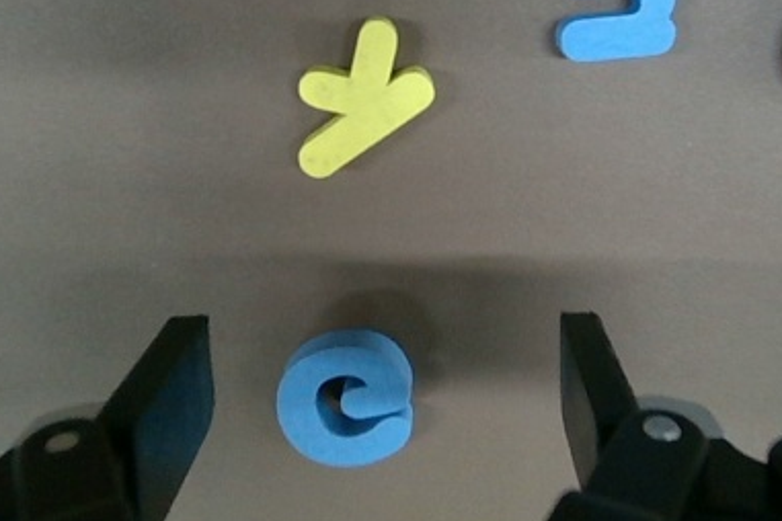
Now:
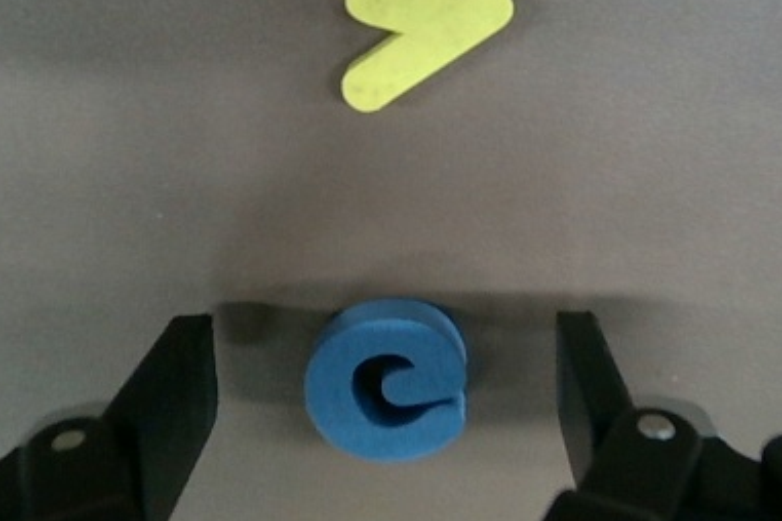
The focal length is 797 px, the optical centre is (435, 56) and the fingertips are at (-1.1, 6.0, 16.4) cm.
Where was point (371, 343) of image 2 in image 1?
[331, 366]
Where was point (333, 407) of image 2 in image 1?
[301, 420]
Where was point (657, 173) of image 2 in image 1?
[564, 219]
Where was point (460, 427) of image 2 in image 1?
[408, 434]
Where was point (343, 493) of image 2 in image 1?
[314, 494]
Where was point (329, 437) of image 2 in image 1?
[298, 446]
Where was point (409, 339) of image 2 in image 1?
[362, 362]
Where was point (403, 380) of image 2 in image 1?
[358, 397]
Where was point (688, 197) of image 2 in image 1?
[591, 238]
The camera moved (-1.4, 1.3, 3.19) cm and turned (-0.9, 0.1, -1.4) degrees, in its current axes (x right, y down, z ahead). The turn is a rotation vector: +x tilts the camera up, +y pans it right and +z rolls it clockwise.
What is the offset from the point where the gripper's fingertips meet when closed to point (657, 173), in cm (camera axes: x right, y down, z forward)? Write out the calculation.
Same point in image 1: (564, 219)
Lens distortion: small
Corrected for the turn = (564, 219) rotated by (0.9, -0.1, 1.4) degrees = (558, 209)
Parallax in x = 558 − 657 = -99 px
Pixels from centre = 558 − 435 = 123 px
Depth = (focal length × move right − pixels from centre × move ahead) ÷ parallax = (797 × (-1.4) − 123 × 3.19) ÷ (-99) = (-1115.8 − 392.37) ÷ (-99) = -1508.17 ÷ (-99) = 15.2 cm
Right of the camera = (x − centre x) × depth ÷ focal length = (657 − 435) × 15.2 ÷ 797 = 4.2 cm
Down from the camera = (y − centre y) × depth ÷ focal length = (173 − 56) × 15.2 ÷ 797 = 2.2 cm
Offset = (right, down, depth) − fingertips = (4.2, 2.2, 15.2) − (-1.1, 6.0, 16.4) = (5.3, -3.8, -1.2) cm
Would the fingertips close on that exact spot? no
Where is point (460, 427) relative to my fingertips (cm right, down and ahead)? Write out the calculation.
Same point in image 1: (408, 434)
Lens distortion: small
Corrected for the turn = (408, 434) rotated by (0.9, -0.1, 1.4) degrees = (398, 418)
Parallax in x = 398 − 460 = -62 px
Pixels from centre = 398 − 435 = -37 px
Depth = (focal length × move right − pixels from centre × move ahead) ÷ parallax = (797 × (-1.4) − (-37) × 3.19) ÷ (-62) = (-1115.8 − (-118.03)) ÷ (-62) = -997.77 ÷ (-62) = 16.1 cm
Right of the camera = (x − centre x) × depth ÷ focal length = (460 − 435) × 16.1 ÷ 797 = 0.5 cm
Down from the camera = (y − centre y) × depth ÷ focal length = (427 − 56) × 16.1 ÷ 797 = 7.5 cm
Offset = (right, down, depth) − fingertips = (0.5, 7.5, 16.1) − (-1.1, 6.0, 16.4) = (1.6, 1.5, -0.3) cm
Would the fingertips close on that exact spot? maybe
